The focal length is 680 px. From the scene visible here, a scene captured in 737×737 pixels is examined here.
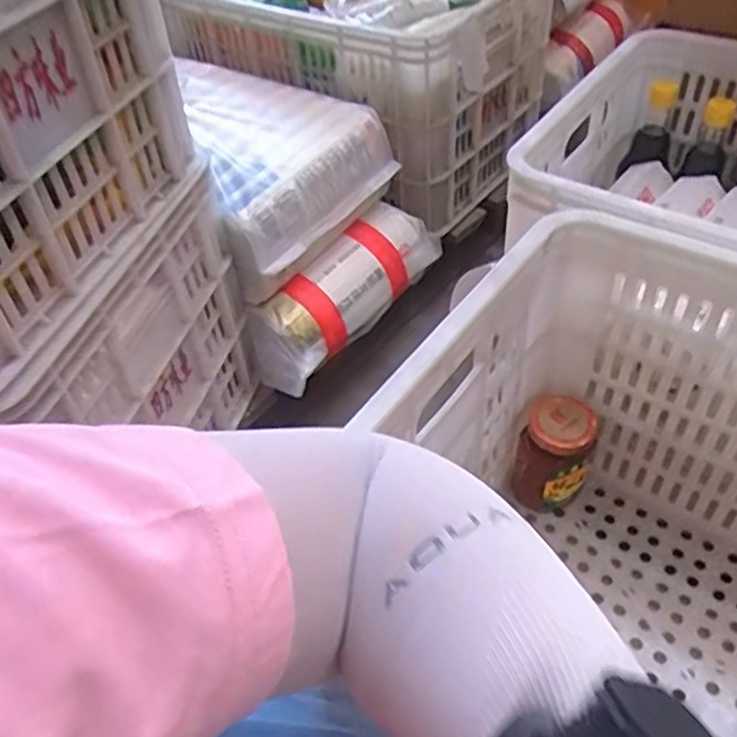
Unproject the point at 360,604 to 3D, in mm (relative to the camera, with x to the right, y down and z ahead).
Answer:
(-2, 72, 209)

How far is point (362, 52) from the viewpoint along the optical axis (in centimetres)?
85.5

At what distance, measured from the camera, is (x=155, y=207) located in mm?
569

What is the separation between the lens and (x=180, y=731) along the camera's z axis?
6.75 inches

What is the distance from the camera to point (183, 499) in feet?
0.598

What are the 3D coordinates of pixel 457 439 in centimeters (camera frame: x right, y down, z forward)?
(7.0, 5.5, 53.6)

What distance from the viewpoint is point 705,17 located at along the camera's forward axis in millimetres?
778

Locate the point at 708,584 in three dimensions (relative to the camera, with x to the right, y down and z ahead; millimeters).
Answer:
(311, 197, 624)

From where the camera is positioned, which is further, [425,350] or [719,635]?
[719,635]

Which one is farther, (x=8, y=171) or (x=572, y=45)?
(x=572, y=45)

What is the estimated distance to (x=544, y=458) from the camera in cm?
63.7

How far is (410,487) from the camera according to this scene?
22.7cm

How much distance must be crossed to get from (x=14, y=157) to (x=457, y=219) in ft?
2.391

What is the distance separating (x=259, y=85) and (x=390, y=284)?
0.315m

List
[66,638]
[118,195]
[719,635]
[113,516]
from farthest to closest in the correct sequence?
[719,635]
[118,195]
[113,516]
[66,638]

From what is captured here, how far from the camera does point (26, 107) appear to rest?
0.422 m

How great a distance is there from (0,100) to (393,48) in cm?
53.7

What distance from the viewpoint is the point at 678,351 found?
0.558 m

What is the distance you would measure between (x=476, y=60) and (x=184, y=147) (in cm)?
43.2

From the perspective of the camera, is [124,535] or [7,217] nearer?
[124,535]

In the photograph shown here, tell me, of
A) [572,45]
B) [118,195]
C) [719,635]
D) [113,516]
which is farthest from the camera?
[572,45]

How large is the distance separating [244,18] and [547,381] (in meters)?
0.645

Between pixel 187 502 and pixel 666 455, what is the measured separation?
56.3cm
